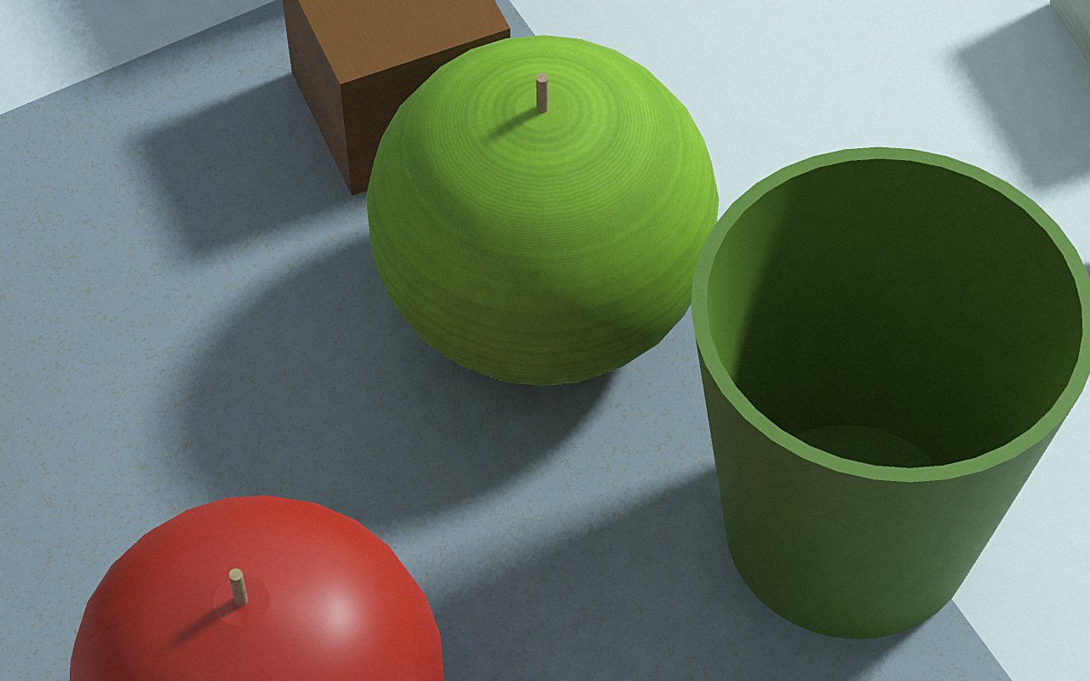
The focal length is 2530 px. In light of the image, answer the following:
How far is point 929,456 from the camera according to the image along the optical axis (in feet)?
1.853

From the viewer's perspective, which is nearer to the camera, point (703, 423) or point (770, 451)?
point (770, 451)

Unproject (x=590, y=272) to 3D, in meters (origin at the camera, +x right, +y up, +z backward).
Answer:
(0.010, 0.014, -0.529)

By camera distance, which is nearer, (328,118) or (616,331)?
(616,331)

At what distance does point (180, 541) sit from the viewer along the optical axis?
19.10 inches

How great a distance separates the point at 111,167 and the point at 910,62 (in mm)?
200

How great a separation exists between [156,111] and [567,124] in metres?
0.138

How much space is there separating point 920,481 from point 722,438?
0.156ft

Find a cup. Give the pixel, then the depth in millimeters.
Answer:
(880, 369), 554 millimeters

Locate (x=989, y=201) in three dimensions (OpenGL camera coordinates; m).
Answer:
(0.089, 0.028, -0.506)

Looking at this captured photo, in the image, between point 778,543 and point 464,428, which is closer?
point 778,543

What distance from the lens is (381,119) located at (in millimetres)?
592

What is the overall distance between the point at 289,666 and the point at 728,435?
96 mm

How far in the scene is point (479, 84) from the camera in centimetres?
54.0

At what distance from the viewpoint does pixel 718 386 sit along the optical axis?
0.478m

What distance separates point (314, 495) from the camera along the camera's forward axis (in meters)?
0.564

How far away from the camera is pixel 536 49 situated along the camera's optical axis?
54.7cm

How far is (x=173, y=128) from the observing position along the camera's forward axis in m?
0.622
